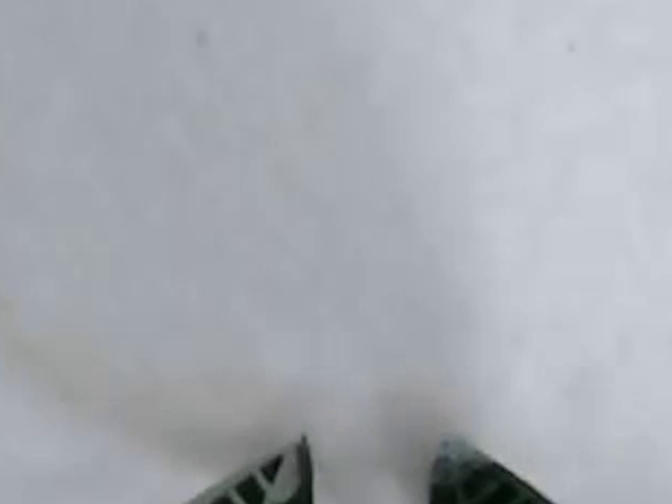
Say the depth of the spot at column 247, row 483. Maybe 4.6 inches.
Range to the spot at column 46, row 40? Approximately 4.5 inches.
What's the camera's distance to the spot at column 594, row 284? Somewhere near 4.7 inches.
distance from camera to the spot at column 618, row 116? Estimated at 4.5 inches.
Measure how far the spot at column 247, row 483 and the spot at column 315, row 247 are from each other. approx 1.2 inches
depth of the spot at column 27, row 64 Depth: 4.5 inches.
Give me the direct distance from the spot at column 594, row 284 to the spot at column 618, row 116. Roughly 0.8 inches in a straight line.
